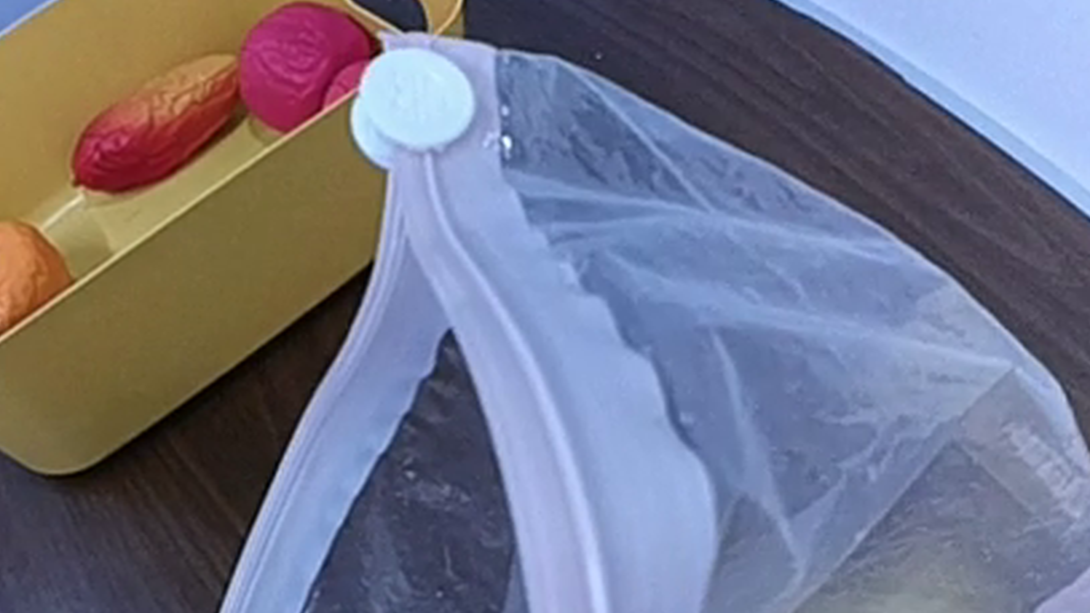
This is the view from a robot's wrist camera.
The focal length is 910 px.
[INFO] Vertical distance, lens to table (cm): 34
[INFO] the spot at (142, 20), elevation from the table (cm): 8
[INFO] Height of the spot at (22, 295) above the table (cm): 5
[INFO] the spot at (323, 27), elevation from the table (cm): 7
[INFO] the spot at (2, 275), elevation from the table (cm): 6
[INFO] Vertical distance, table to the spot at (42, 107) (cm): 7
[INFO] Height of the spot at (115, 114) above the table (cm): 5
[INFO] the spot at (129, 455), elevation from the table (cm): 0
